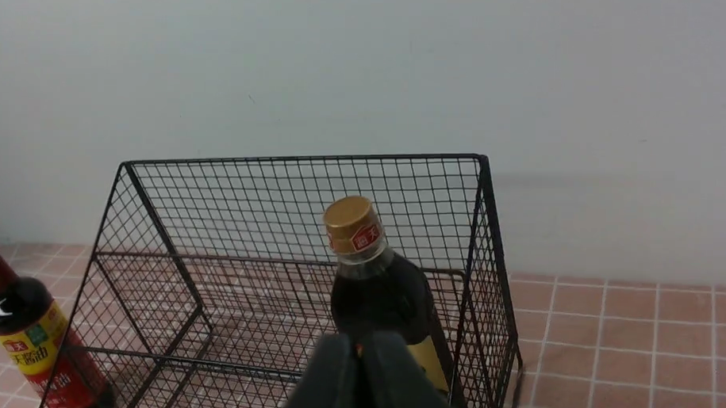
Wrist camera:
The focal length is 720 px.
The z-distance from the camera to point x=490, y=150 is 0.717 m.
Relative to the camera, point x=53, y=146 sits at a depth of 0.957 m.
In this image, the depth of point x=366, y=284 is roughly 0.490 m.
